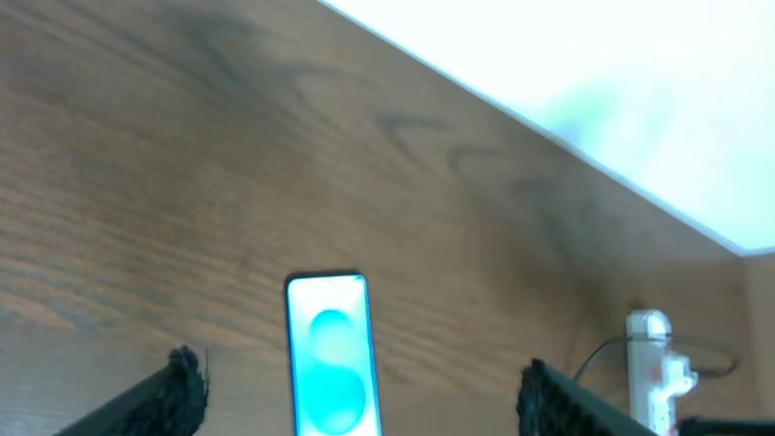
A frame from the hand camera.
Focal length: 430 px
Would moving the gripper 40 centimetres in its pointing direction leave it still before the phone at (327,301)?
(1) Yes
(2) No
(2)
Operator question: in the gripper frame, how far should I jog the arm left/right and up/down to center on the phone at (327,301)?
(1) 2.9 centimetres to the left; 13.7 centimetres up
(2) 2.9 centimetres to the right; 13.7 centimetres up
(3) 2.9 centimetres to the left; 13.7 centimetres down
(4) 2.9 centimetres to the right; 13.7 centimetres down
(3)
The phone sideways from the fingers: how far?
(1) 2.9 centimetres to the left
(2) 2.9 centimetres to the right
(1)
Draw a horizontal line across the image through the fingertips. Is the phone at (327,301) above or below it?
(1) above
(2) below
(1)
